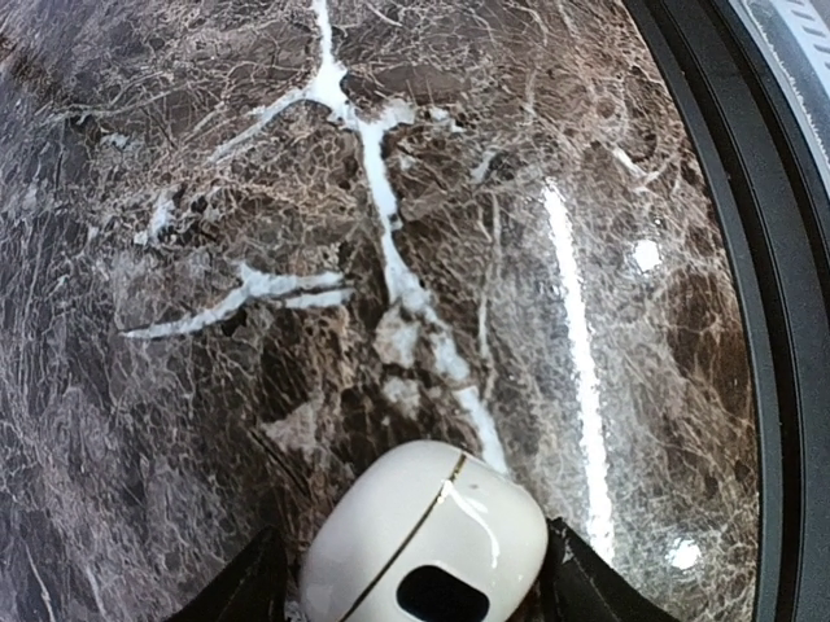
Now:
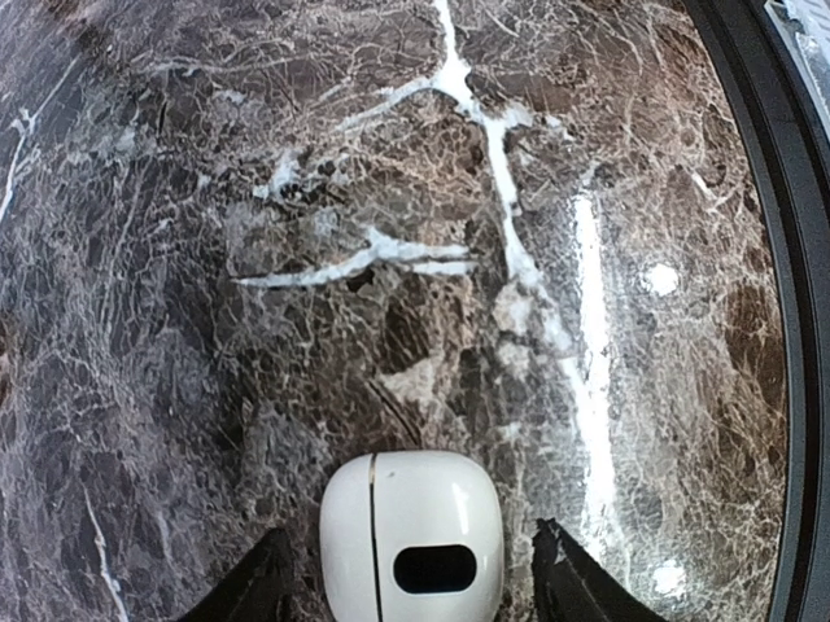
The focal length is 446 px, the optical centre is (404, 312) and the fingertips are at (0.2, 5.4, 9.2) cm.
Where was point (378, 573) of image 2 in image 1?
out of view
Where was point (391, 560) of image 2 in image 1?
out of view
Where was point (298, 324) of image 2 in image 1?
[180, 375]
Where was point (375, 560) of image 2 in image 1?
out of view
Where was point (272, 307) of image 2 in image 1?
[156, 359]
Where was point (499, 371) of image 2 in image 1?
[386, 410]
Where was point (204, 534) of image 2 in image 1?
[127, 588]
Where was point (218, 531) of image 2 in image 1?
[138, 586]
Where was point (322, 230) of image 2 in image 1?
[196, 272]
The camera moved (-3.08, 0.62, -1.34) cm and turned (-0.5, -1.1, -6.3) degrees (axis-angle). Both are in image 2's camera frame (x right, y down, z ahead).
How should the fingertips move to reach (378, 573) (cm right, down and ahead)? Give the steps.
In image 1: out of view, so can't triangulate
Depth: about 8.4 cm
Right of the camera: about -0.6 cm
Down from the camera: about 5.6 cm
Offset = (right, down, depth) - fingertips = (-0.6, 5.6, 8.4) - (0.2, 5.4, 9.2) = (-0.8, 0.2, -0.8) cm
Would closing now pinch that exact spot? yes
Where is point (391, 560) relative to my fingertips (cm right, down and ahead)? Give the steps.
In image 1: out of view, so can't triangulate
Depth: about 8.4 cm
Right of the camera: about -0.3 cm
Down from the camera: about 5.2 cm
Offset = (right, down, depth) - fingertips = (-0.3, 5.2, 8.4) - (0.2, 5.4, 9.2) = (-0.5, -0.2, -0.8) cm
Would closing now pinch that exact spot? yes
